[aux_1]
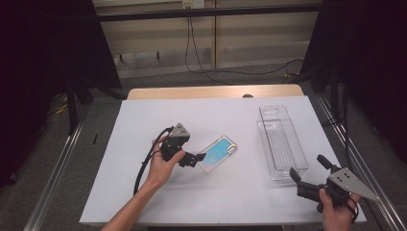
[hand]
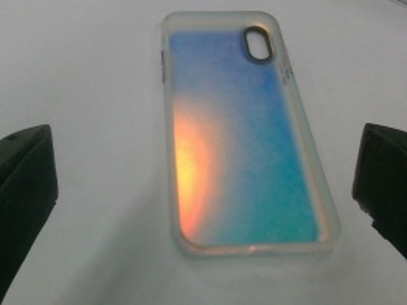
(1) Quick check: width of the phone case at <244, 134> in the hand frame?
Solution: The phone case at <244, 134> in the hand frame: about 3.1 inches.
